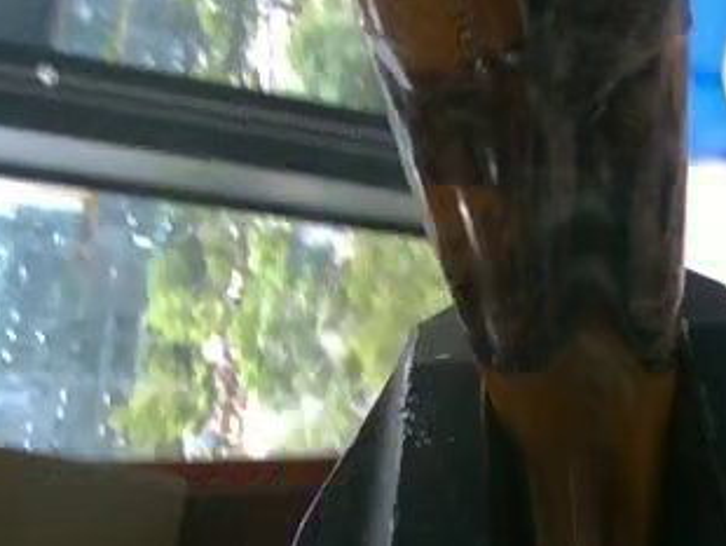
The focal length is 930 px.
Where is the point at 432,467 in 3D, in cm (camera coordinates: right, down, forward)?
(0.5, 1.3, 6.2)

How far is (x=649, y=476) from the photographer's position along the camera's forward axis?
6.4cm

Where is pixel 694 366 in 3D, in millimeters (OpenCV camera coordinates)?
(25, 7, 67)

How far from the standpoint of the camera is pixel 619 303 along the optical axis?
0.06 meters

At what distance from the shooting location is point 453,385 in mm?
68

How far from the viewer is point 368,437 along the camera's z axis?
68 mm

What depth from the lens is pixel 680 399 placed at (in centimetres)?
6.5

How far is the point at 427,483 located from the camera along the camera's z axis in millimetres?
61

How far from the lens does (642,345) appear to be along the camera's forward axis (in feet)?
0.20

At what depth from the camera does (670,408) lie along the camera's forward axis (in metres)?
0.06

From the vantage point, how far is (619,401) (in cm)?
6.2

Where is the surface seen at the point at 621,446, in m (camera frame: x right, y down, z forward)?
(0.018, 0.012, 0.063)
